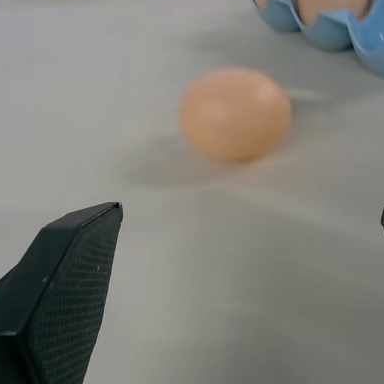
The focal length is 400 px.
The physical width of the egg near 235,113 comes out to 4.9 cm.
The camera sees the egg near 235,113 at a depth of 16.2 cm.
